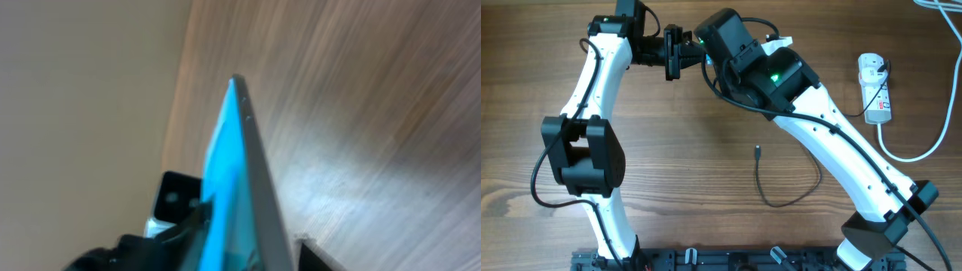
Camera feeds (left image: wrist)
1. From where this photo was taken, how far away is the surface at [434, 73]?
30.1 cm
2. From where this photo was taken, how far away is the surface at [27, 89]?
38.2 cm
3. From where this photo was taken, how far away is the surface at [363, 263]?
39.7 cm
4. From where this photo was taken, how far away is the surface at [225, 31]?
46.7 cm
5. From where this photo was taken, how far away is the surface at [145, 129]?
58.4 cm
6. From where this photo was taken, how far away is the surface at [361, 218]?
38.5 cm
